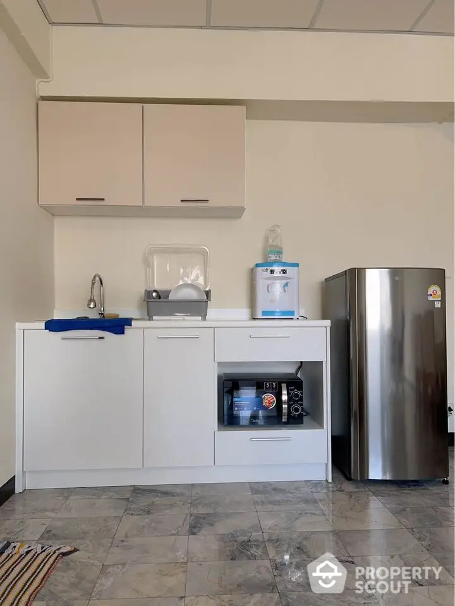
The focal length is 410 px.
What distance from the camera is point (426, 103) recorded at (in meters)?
2.53

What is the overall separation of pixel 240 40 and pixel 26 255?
175 centimetres

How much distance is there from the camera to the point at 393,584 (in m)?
1.34

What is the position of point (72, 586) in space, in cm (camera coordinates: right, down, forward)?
(-50, 91, 133)

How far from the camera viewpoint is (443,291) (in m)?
2.15

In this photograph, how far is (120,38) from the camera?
2406 mm

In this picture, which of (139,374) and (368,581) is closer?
(368,581)

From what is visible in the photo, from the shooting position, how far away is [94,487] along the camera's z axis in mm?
2109

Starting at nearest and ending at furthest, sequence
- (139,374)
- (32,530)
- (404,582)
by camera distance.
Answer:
1. (404,582)
2. (32,530)
3. (139,374)

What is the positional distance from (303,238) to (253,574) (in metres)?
1.97

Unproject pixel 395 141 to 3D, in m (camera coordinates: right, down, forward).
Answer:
(1.14, -1.11, 2.82)

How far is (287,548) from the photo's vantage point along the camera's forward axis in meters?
1.53

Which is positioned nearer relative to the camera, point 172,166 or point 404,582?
point 404,582

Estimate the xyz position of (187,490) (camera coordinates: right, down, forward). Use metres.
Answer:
(-0.20, 0.94, 2.07)

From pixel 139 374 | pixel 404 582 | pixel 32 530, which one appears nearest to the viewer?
pixel 404 582

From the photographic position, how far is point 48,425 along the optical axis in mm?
2074

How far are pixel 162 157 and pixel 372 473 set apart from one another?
208 cm

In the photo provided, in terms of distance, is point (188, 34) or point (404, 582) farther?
point (188, 34)

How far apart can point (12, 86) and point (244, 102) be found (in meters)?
1.25

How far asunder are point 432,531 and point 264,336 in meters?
1.10

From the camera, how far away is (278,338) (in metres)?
2.18

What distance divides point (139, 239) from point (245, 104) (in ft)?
3.48

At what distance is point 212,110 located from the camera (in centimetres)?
244
